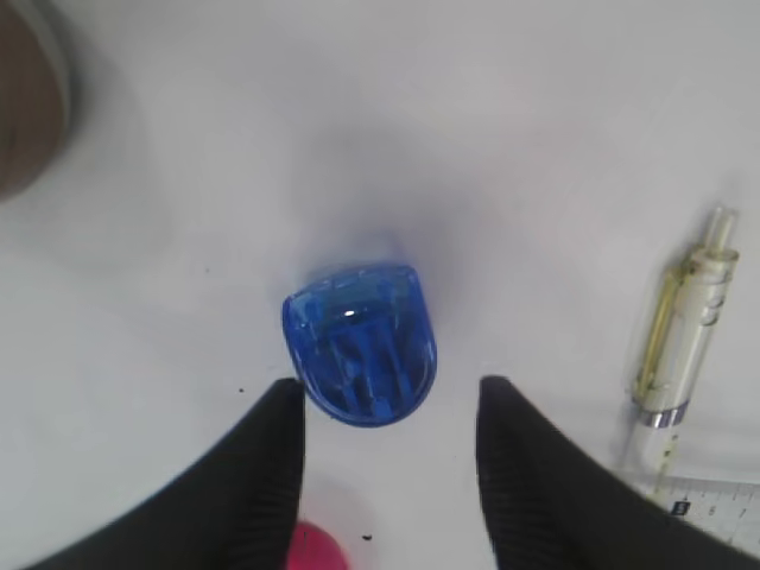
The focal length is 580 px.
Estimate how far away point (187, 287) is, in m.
0.156
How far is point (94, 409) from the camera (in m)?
0.167
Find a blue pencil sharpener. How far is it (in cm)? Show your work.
Location: (359, 342)
Endpoints: (342, 269), (381, 425)
Apparent span = sqrt((381 - 342)**2 + (425 - 269)**2) = 161 px
Actual span ~ 4.1 cm
Distance from the camera = focal length * actual span / apparent span = 580 * 4.1 / 161 = 14.8 cm
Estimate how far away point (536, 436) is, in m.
0.093
